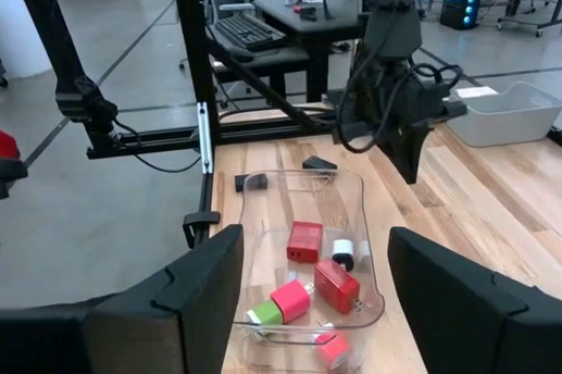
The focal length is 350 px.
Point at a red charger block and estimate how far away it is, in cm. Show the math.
Position in the image: (303, 245)
Opposite edges: (302, 261), (307, 222)
Span in the image = √((307 - 302)² + (261 - 222)²) = 39 px
Physical span ≈ 6.1 cm
Distance = focal length × physical span / span in the image = 350 × 6.1 / 39 = 54.7 cm
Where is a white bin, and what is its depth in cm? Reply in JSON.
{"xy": [509, 117], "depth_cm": 70.9}
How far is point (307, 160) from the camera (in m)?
0.724
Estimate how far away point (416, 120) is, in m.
0.445
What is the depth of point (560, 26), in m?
4.701
